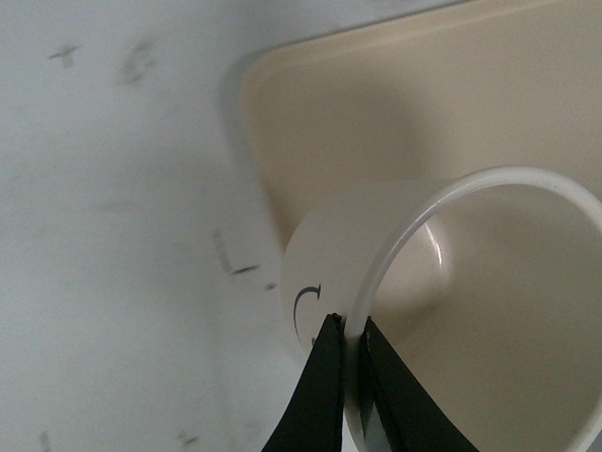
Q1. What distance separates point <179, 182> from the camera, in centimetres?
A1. 25.8 centimetres

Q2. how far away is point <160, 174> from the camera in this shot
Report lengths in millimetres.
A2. 257 millimetres

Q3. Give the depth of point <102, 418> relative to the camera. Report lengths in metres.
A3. 0.242 metres

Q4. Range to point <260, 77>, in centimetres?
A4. 26.3 centimetres

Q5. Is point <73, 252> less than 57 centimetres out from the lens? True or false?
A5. true

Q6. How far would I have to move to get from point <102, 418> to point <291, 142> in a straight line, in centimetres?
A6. 20.7 centimetres

